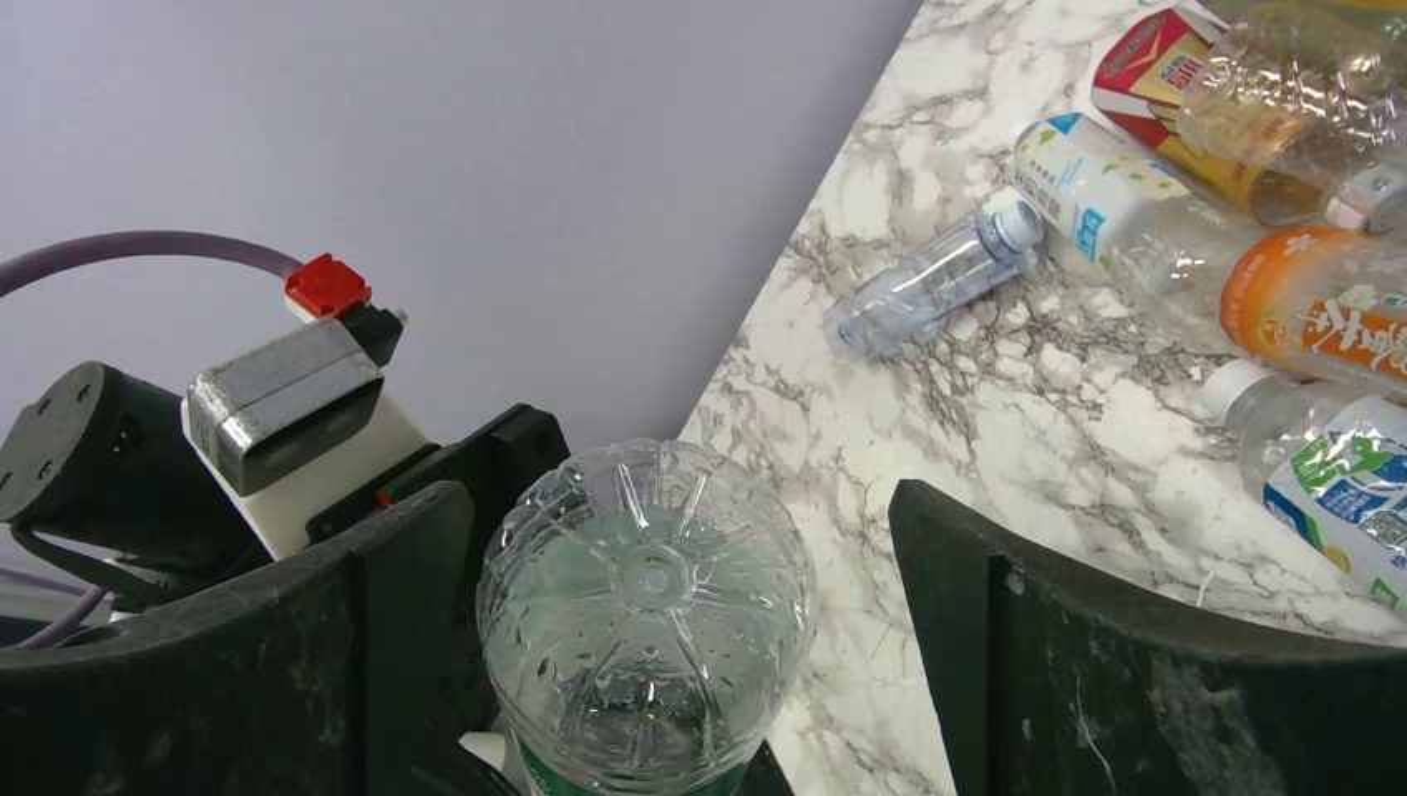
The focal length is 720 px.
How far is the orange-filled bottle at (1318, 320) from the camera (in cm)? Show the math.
True span ≈ 6.6 cm
Endpoints: (1307, 374), (1337, 229)
Apparent span = sqrt((1337 - 1307)^2 + (374 - 229)^2) = 148 px
Distance from the camera = focal length * true span / apparent span = 720 * 6.6 / 148 = 32.1 cm
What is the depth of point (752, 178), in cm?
79.2
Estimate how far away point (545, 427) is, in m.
0.25
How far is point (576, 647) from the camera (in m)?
0.13
